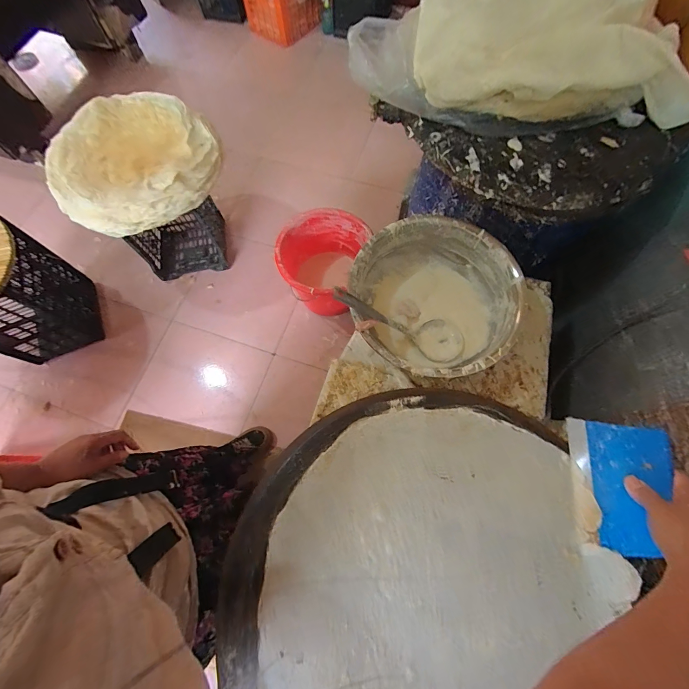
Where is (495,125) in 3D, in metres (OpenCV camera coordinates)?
(0.326, -0.473, 0.721)

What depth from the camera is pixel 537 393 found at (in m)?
0.797

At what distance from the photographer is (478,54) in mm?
675

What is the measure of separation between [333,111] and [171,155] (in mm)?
1128

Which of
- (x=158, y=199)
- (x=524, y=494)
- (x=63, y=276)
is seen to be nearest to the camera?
(x=524, y=494)

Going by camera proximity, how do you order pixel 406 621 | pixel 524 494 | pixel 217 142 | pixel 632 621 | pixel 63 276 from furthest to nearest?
pixel 63 276, pixel 217 142, pixel 524 494, pixel 406 621, pixel 632 621

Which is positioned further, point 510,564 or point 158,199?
point 158,199

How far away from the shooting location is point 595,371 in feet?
2.826

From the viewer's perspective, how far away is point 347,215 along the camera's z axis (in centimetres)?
126.6

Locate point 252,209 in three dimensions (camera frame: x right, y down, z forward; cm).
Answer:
(-47.9, -70.5, 174.5)

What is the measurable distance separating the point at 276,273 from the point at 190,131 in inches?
23.80

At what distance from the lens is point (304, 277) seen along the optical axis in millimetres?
1586

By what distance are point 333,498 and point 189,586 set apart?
278 mm

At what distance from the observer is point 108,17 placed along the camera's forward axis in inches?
72.36

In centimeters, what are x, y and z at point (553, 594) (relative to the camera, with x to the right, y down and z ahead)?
(25.2, 30.1, 40.3)

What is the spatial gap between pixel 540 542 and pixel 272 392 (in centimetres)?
114.0

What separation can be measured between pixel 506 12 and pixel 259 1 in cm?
199.1

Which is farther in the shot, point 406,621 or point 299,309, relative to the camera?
point 299,309

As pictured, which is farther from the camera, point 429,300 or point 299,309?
point 299,309

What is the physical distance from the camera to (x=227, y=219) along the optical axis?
5.371 feet

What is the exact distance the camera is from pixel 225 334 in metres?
1.513

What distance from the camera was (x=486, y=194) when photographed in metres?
0.739

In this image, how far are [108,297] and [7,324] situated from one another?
0.392m
